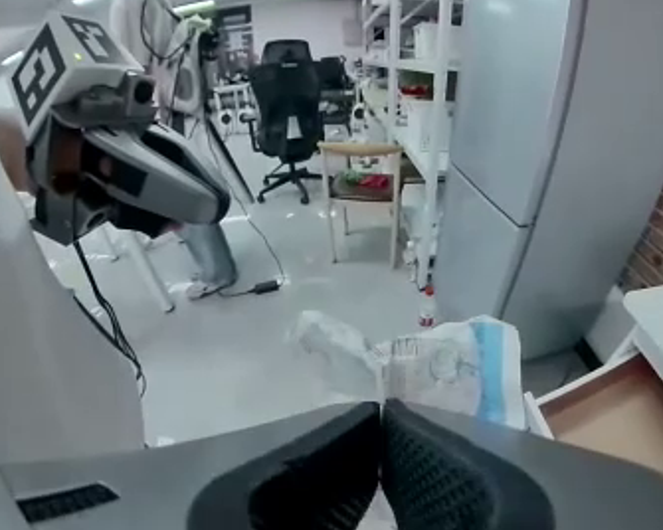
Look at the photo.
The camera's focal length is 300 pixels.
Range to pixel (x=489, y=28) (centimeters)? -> 64.6 cm from the camera.
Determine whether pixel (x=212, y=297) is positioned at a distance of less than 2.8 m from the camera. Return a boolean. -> True
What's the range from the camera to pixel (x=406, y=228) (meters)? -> About 1.871 m from the camera.
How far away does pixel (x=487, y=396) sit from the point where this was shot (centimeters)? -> I'd estimate 12.7 cm.
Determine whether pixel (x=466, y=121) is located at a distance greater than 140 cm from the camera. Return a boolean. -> False
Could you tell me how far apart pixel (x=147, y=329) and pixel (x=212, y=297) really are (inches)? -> About 15.3 in.
